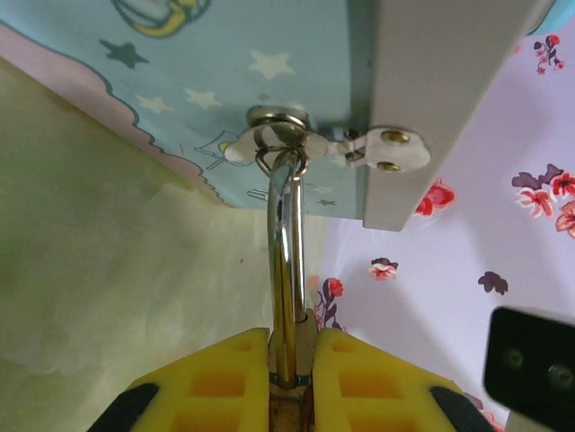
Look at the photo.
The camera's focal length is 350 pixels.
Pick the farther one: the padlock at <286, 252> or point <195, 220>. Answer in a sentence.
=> Of the padlock at <286, 252> and point <195, 220>, the camera is farther from point <195, 220>.
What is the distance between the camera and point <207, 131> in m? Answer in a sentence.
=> The depth at point <207, 131> is 0.077 m.
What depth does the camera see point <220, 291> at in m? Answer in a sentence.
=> Along the camera's viewing axis, point <220, 291> is 0.165 m out.
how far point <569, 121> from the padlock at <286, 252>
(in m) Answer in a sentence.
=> The padlock at <286, 252> lies at a distance from point <569, 121> of about 0.679 m.
